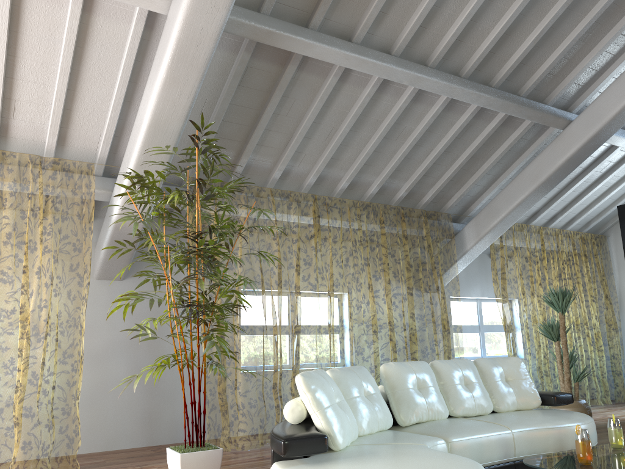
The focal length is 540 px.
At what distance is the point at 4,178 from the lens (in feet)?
34.3

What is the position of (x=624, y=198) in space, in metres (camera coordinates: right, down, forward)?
(4.64, -0.54, 8.06)

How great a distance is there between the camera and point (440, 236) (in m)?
11.6

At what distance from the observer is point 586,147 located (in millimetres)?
5783

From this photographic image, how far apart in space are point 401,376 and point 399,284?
777 cm

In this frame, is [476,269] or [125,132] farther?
[476,269]

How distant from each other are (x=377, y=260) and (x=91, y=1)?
7058mm

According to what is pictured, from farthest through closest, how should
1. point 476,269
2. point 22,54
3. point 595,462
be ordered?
point 476,269, point 22,54, point 595,462

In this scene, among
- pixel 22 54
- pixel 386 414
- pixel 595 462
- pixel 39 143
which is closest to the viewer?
pixel 595 462

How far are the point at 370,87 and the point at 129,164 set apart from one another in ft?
7.43

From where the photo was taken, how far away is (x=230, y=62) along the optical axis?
14.7 ft

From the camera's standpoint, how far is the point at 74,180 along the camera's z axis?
10941 millimetres

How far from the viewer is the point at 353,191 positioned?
632 cm

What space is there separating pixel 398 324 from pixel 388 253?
1542 millimetres

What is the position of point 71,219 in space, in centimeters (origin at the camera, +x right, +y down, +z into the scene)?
(-490, -30, 1098)

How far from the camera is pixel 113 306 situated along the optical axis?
18.0 feet

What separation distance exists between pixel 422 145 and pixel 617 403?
17.1 ft

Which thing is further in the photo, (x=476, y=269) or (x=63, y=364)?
(x=63, y=364)

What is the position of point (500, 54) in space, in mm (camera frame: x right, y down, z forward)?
(1804, -1722, 5185)

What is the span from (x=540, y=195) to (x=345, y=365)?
18.2ft

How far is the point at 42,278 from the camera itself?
393 inches

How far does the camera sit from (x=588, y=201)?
26.1 feet

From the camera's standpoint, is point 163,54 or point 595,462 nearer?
point 595,462
